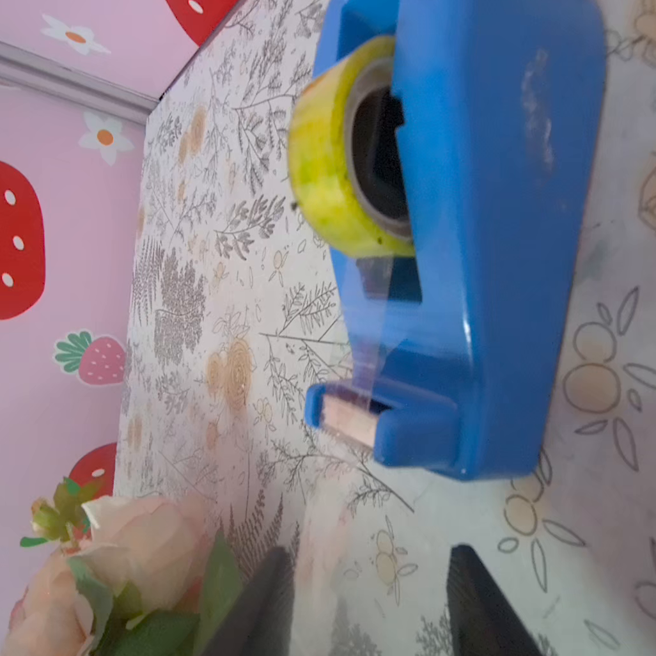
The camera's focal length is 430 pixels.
What does the arm have to do, in the gripper's frame, to bring its fingertips to the yellowish roll seen at (327, 151) (centimetres)? No need to be exact. 1 centimeter left; 8 centimeters up; 3 centimeters forward.
